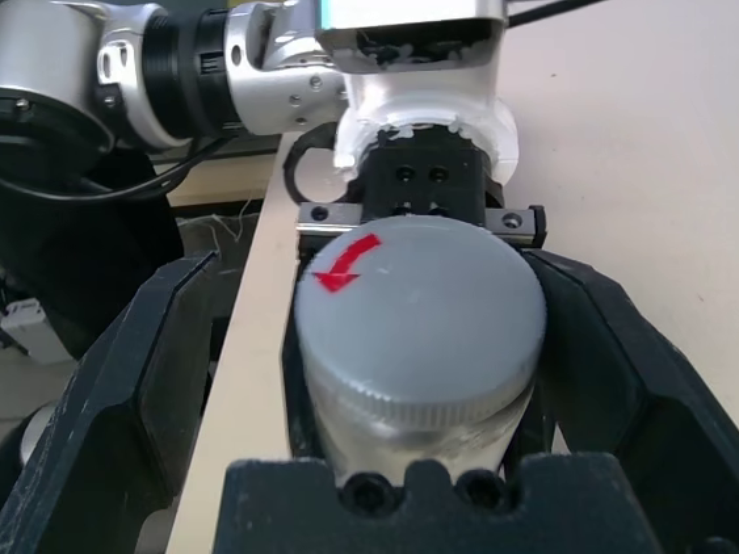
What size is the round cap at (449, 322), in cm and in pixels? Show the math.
True size ≈ 4.7 cm
Edges: (295, 322), (545, 322)
Size in the image = 545 - 295 = 250 px
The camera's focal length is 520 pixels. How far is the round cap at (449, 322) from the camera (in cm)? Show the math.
Depth = focal length · true size / size in the image = 520 · 4.7 / 250 = 9.8 cm
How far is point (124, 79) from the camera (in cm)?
24.0
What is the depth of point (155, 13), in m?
0.247
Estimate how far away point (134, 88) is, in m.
0.240
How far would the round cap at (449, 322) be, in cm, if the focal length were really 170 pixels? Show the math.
Depth = focal length · true size / size in the image = 170 · 4.7 / 250 = 3.2 cm
